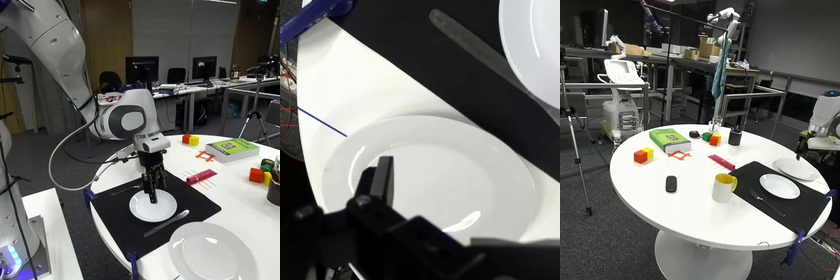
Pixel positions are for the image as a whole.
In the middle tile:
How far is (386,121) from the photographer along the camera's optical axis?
0.31m

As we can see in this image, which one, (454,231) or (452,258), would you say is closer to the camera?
(452,258)

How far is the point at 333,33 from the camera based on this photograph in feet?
0.94

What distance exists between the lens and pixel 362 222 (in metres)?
0.10

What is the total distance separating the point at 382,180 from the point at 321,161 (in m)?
0.27

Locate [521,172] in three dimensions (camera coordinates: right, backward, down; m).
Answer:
(0.105, -0.333, 0.034)

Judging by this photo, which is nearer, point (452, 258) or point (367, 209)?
point (452, 258)

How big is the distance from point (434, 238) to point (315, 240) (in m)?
0.04

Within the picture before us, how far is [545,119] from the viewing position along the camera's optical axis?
12.36 inches

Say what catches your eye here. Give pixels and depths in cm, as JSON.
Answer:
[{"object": "larger plate", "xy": [446, 171], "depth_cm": 36.0}, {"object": "knife", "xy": [496, 61], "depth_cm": 28.3}]

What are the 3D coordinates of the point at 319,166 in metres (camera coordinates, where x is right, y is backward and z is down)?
(-0.122, -0.387, 0.032)

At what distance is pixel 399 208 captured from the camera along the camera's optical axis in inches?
15.88

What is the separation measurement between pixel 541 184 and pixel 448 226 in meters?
0.13

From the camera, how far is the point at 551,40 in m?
0.26

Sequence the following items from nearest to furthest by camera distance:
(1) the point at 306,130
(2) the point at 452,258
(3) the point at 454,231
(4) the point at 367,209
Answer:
(2) the point at 452,258 → (4) the point at 367,209 → (1) the point at 306,130 → (3) the point at 454,231

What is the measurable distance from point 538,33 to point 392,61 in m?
0.13

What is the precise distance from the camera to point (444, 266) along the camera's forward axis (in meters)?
0.08

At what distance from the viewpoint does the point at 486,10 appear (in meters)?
0.26
